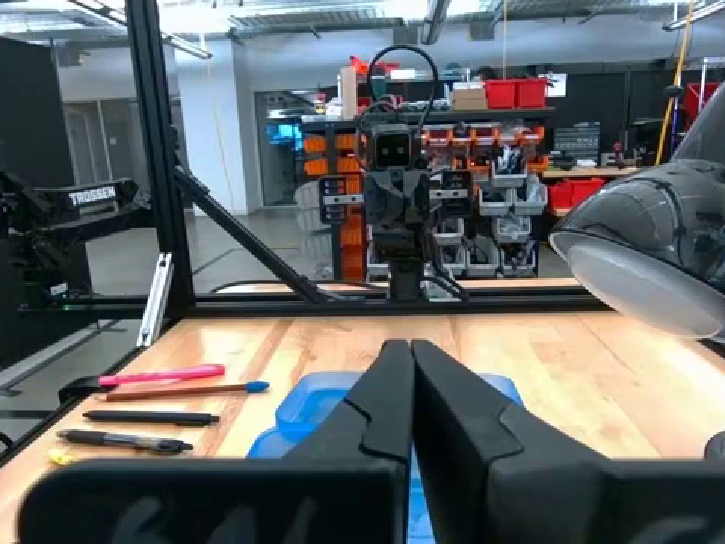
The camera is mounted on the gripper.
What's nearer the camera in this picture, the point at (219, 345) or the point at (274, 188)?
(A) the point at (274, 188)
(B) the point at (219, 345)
(B)
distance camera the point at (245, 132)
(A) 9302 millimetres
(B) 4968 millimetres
(B)
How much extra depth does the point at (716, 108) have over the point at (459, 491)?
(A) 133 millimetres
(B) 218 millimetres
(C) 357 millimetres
(B)
